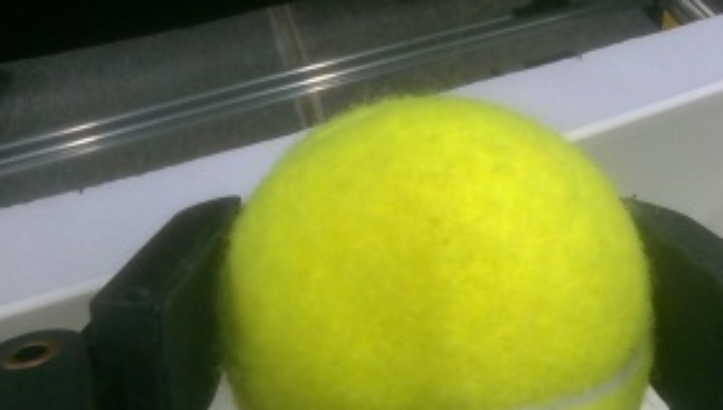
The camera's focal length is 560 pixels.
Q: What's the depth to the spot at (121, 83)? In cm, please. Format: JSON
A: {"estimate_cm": 122.8}
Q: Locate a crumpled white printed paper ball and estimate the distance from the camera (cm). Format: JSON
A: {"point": null, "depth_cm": null}
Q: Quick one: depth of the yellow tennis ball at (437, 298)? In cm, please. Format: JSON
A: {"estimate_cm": 6.7}
